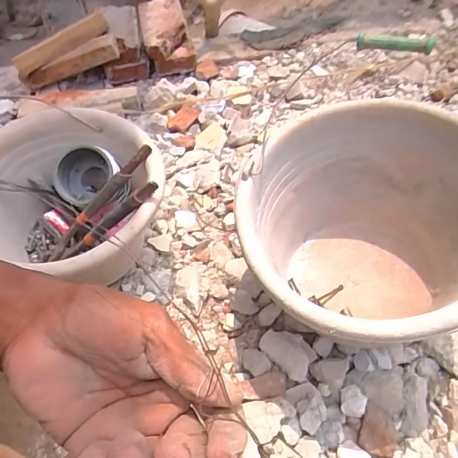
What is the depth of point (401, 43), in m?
0.427
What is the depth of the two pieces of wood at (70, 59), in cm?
84.7
